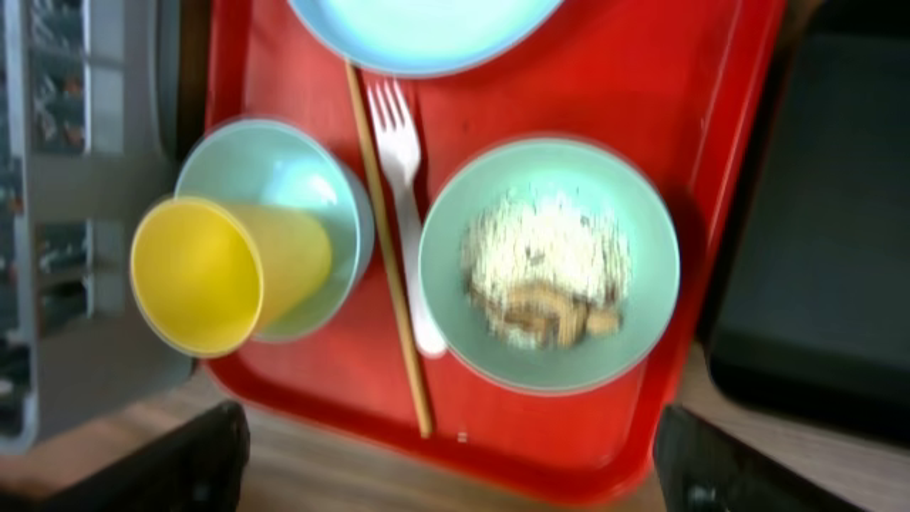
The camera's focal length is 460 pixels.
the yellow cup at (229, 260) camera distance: 25 cm
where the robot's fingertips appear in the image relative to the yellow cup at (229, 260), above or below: below
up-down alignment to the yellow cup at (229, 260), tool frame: down by 4 cm
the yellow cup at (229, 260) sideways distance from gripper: left by 12 cm
